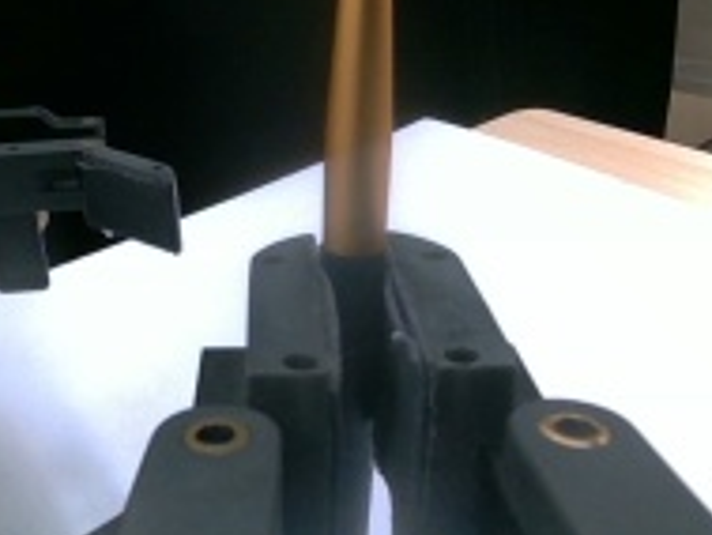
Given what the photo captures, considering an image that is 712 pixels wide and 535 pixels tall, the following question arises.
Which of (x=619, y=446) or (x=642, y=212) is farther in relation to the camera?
(x=642, y=212)

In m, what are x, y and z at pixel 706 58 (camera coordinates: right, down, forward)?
(0.685, -0.413, 1.674)

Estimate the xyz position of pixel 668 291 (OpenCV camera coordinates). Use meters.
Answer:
(0.146, 0.011, 0.401)

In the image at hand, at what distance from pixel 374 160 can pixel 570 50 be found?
144.2cm

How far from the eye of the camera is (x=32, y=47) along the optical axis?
115.9 cm

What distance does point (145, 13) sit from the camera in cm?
124.6

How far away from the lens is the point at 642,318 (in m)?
0.387

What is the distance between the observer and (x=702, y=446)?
1.035 ft

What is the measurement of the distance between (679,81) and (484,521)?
5.987ft

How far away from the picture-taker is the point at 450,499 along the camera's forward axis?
83 mm

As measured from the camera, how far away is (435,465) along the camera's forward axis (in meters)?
0.080

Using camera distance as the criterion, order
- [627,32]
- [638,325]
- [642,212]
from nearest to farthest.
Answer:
[638,325] → [642,212] → [627,32]

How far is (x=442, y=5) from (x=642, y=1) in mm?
420

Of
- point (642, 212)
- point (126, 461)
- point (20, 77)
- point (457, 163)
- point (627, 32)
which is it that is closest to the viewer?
point (126, 461)

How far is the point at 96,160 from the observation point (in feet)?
0.807

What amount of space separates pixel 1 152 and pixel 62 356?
0.700 feet

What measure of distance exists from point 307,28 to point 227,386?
1.414 meters

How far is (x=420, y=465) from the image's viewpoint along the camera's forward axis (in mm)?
81

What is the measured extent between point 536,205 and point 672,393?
17.8cm

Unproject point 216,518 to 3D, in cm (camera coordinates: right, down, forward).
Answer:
(-1.0, 1.7, 5.5)

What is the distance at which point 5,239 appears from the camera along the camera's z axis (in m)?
0.256

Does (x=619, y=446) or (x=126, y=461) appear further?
(x=126, y=461)

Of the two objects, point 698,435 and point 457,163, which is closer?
point 698,435
